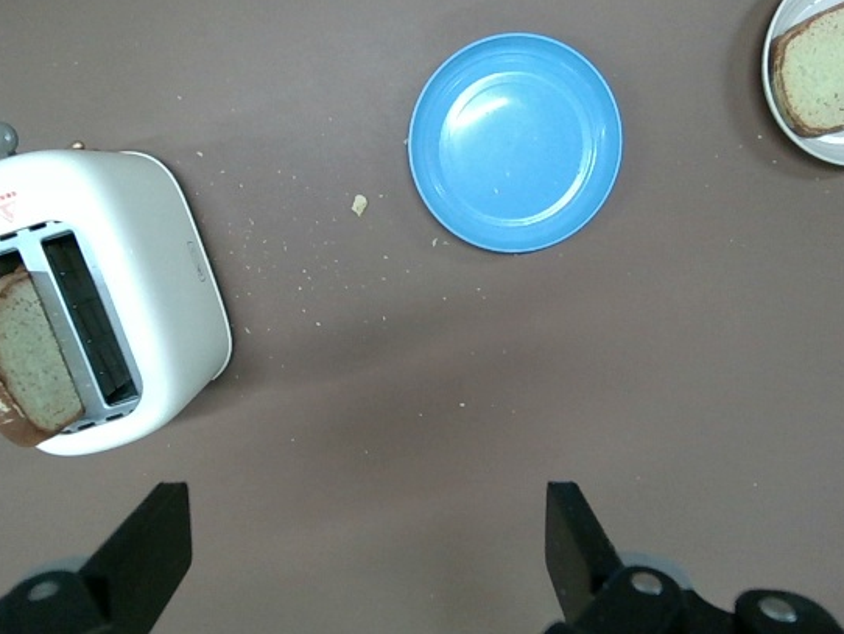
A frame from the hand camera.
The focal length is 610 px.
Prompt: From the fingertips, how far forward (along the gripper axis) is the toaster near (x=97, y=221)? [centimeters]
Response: Around 26.1 centimeters forward.

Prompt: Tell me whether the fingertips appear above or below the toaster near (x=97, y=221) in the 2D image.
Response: In the 2D image, the fingertips are below the toaster near (x=97, y=221).

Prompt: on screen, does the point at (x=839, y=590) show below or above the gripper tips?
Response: In the photo, the point at (x=839, y=590) is below the gripper tips.

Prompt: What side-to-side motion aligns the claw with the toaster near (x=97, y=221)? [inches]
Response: Roughly 8.1 inches left.

